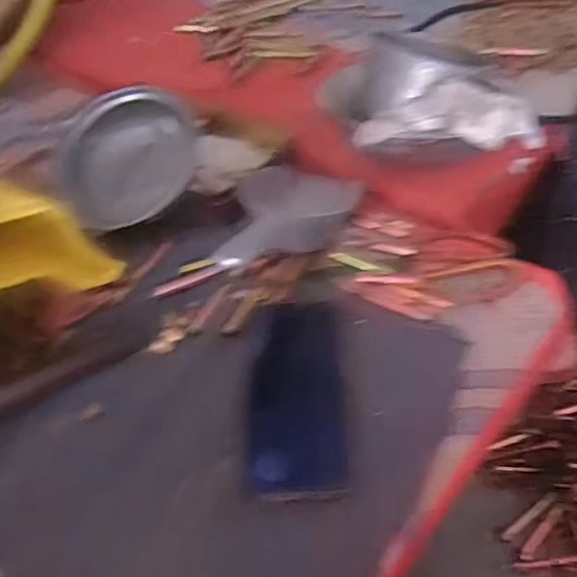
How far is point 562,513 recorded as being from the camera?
2.687 feet

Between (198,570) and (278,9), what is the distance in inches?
33.56

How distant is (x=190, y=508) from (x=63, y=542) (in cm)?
8.4

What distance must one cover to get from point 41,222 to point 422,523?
1.085 ft

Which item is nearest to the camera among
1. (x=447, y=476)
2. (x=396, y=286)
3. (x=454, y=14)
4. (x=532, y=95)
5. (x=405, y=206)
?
(x=447, y=476)

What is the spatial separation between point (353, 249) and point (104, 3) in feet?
2.402

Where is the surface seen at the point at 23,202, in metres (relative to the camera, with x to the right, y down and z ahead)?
(-0.179, -0.058, 0.393)

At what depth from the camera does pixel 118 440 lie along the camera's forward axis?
1.410ft

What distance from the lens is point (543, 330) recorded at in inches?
19.68

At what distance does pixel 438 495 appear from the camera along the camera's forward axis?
0.407 metres

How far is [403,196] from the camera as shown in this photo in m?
0.619

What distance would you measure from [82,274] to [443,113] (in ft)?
1.185

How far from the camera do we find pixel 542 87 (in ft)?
2.432

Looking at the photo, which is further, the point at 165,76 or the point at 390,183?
the point at 165,76

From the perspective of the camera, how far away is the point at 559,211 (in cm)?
76.7

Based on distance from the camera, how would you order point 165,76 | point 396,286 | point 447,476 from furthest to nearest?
point 165,76, point 396,286, point 447,476

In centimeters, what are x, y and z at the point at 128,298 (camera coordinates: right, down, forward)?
(-14.4, 0.9, 52.4)

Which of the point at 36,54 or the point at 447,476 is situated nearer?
the point at 447,476

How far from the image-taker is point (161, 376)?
46.4 cm

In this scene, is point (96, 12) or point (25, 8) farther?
point (96, 12)

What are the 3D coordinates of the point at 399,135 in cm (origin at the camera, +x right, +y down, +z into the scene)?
(10.6, -14.5, 55.6)

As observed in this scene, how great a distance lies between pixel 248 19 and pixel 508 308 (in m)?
0.660

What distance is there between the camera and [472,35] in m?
0.862
